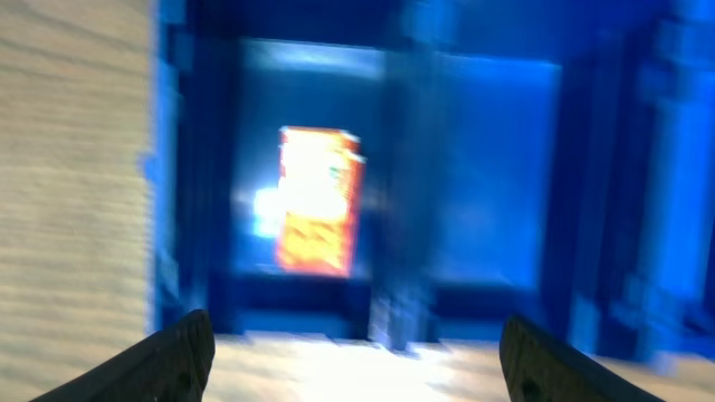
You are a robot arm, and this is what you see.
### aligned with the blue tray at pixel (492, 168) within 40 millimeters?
No

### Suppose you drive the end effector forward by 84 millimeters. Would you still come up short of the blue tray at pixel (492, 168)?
Yes

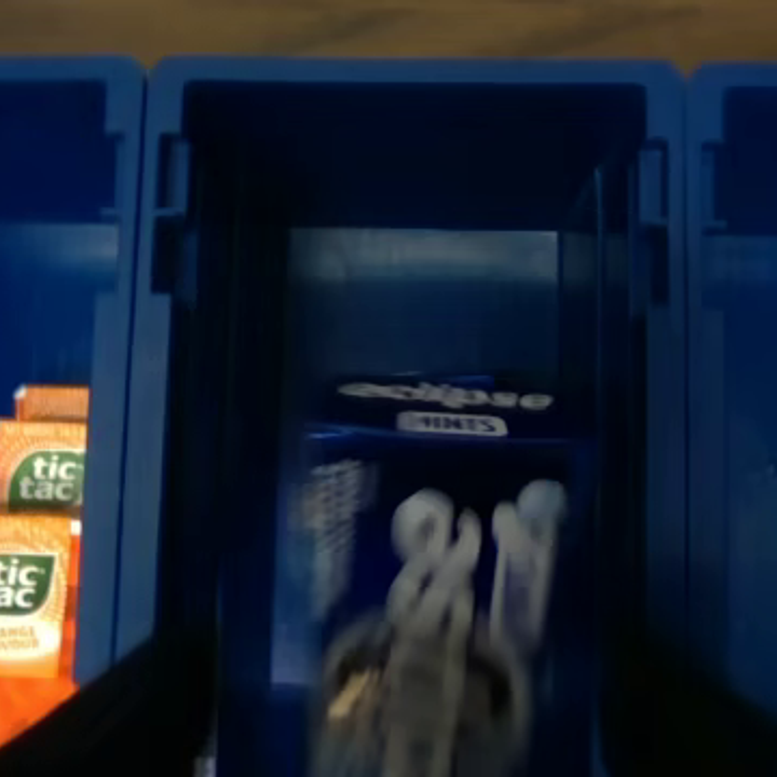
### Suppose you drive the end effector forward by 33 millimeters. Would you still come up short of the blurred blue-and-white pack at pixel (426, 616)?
Yes

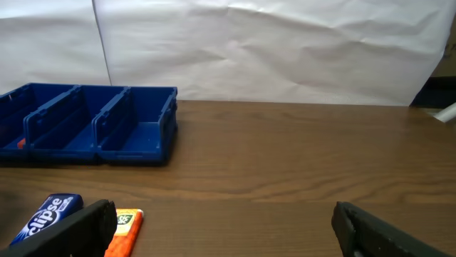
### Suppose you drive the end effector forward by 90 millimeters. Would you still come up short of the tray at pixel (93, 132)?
Yes

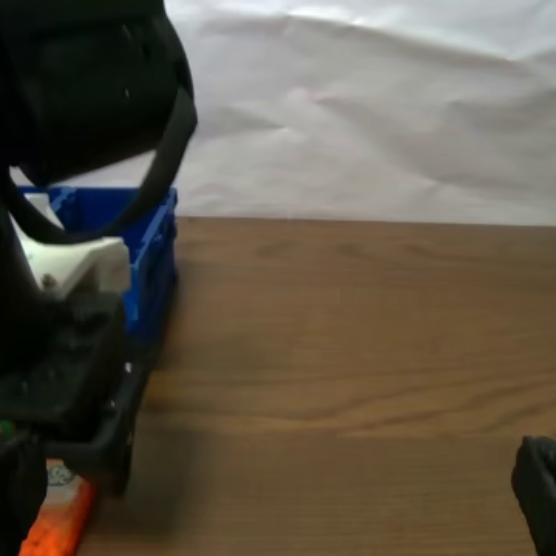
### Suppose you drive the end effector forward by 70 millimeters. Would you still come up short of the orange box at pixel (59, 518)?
Yes

